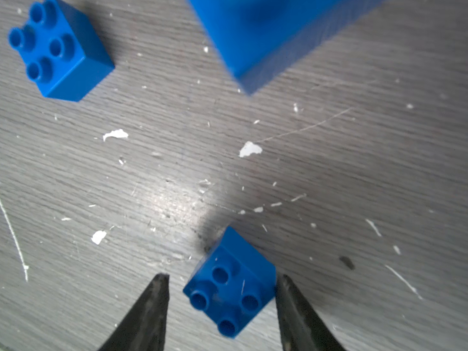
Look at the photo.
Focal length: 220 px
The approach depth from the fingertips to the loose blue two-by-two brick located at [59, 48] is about 1.8 inches.
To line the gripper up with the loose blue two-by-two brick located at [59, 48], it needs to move 3.1 inches left.
